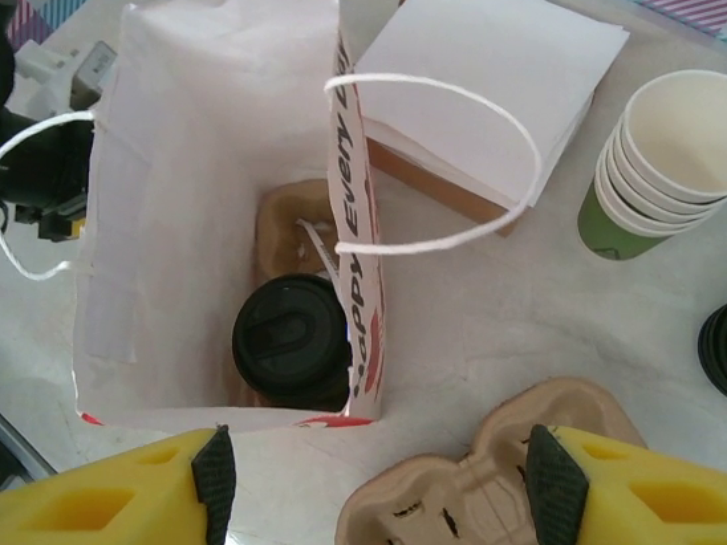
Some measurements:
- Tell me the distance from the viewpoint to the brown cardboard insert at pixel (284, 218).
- The depth is 44.5 centimetres.
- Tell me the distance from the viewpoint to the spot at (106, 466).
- The depth is 7.7 centimetres.
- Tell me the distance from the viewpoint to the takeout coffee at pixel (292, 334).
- The depth is 34.9 centimetres.
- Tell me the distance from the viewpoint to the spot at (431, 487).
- The depth is 37.0 centimetres.
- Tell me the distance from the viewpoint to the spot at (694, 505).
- The depth is 6.9 centimetres.
